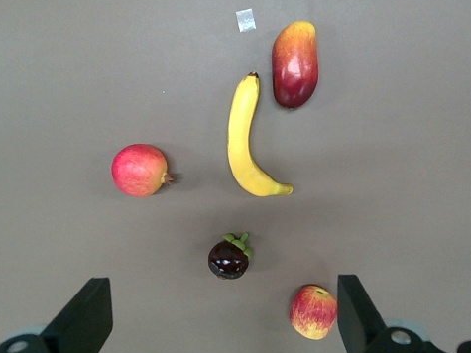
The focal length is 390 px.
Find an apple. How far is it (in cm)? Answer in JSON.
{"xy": [313, 311], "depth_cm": 56.7}
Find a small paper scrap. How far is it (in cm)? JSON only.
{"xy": [246, 20], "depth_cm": 56.2}
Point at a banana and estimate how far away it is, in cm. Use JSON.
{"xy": [239, 139], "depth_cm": 55.2}
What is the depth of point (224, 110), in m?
0.58
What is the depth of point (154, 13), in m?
0.56
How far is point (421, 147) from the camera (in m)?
0.58
